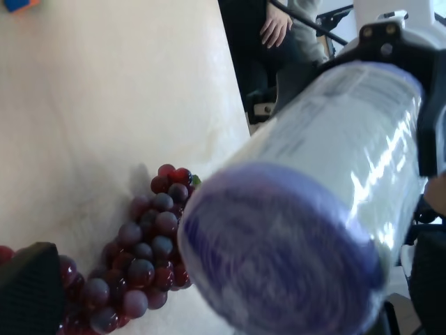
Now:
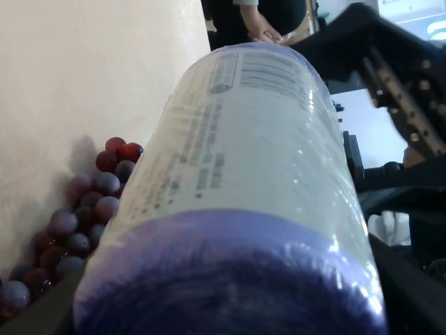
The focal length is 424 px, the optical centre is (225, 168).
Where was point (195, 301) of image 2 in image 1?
moved
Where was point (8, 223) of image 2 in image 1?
[85, 235]
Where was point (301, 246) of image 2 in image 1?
moved
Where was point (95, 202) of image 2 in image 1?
[155, 217]
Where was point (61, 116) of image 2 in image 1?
[122, 146]
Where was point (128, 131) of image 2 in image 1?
[174, 161]
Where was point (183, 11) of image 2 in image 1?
[215, 57]
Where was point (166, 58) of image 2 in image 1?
[203, 98]
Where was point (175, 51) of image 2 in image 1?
[209, 92]
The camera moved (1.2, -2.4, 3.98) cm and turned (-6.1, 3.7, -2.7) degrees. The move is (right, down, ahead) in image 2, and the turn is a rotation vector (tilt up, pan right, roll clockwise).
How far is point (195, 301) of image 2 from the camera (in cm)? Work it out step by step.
In image 1: it moved, so can't triangulate
Estimated depth ~ 7.0 cm
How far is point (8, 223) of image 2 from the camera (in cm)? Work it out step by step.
In image 1: (85, 235)
Lens distortion: small
With the camera's turn undone = (85, 235) rotated by (6.1, -3.7, 2.7) degrees = (54, 183)
Shift in x = 54 - 8 = 46 px
Pixels from centre = 54 - 225 = -171 px
Depth = (focal length * move right - pixels from centre * move ahead) / shift = (424 * 1.2 - (-171) * 3.98) / 46 = (508.8 - (-680.58)) / 46 = 1189.38 / 46 = 25.9 cm
